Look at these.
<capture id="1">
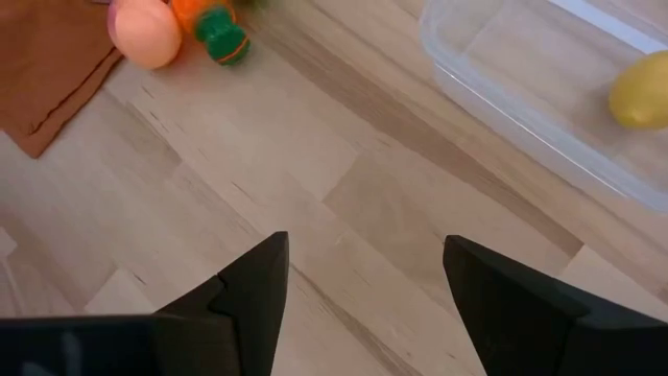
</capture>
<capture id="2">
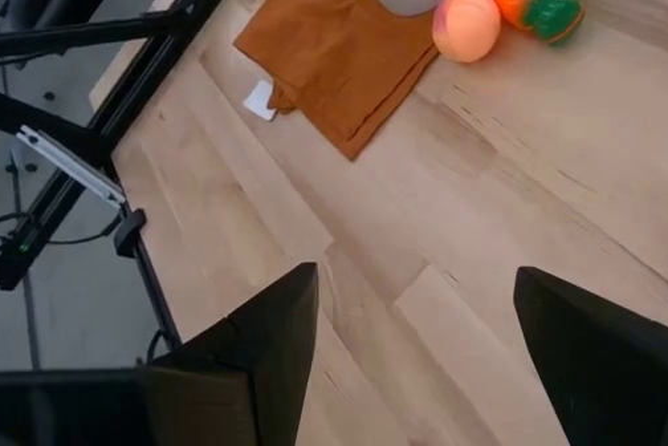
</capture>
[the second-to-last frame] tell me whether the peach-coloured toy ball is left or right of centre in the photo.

left

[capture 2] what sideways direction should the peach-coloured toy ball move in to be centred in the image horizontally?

left

